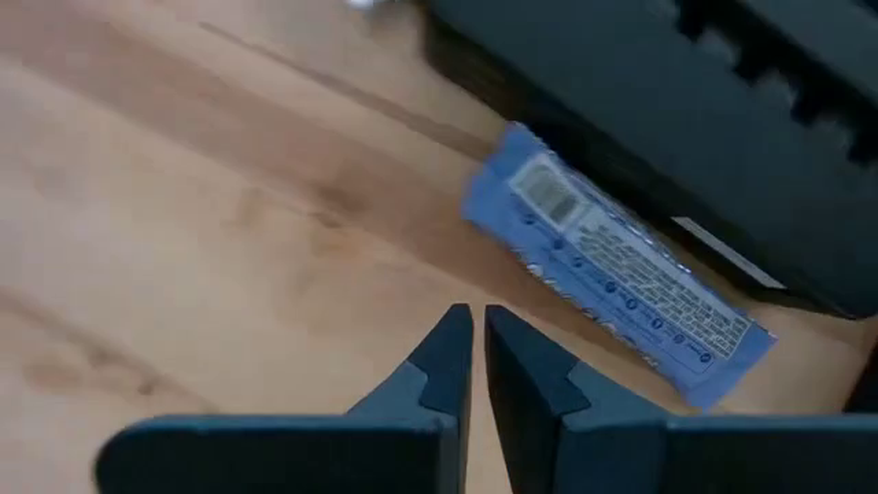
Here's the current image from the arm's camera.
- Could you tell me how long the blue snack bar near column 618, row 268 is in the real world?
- 12.4 cm.
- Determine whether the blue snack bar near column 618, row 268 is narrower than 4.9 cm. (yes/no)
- Yes.
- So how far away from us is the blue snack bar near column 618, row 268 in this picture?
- 15.3 cm.
